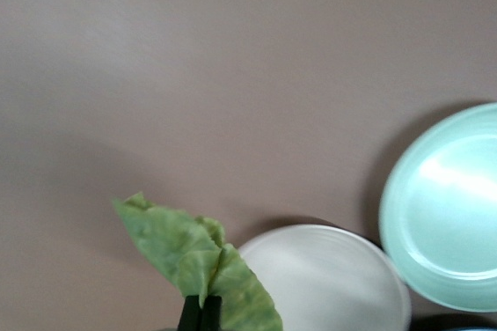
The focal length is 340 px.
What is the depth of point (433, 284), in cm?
33.3
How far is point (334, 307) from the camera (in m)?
0.361
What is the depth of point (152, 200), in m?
0.367
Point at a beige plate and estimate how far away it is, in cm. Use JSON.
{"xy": [327, 295], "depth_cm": 36.0}
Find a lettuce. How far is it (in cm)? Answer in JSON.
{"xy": [198, 267], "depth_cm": 15.3}
